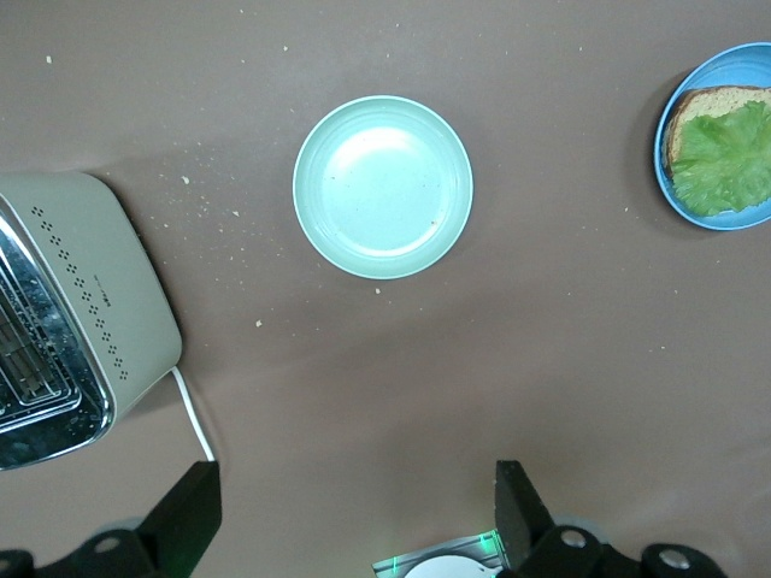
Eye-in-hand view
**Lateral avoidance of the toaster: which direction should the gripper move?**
right

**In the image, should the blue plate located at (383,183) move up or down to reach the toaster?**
down

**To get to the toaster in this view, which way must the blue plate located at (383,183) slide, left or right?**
left

